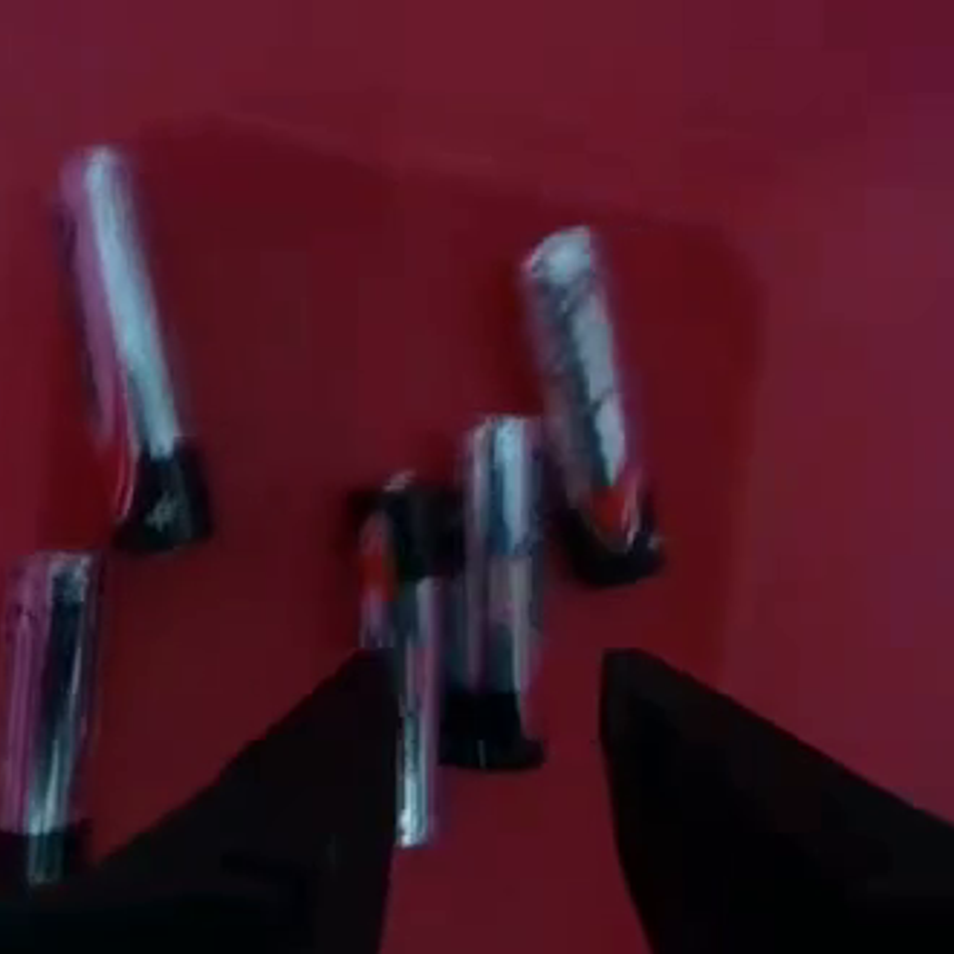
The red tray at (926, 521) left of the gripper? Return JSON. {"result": false}
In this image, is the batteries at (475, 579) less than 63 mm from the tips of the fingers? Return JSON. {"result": true}
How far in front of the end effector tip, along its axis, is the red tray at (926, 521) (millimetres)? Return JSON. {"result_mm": 50}
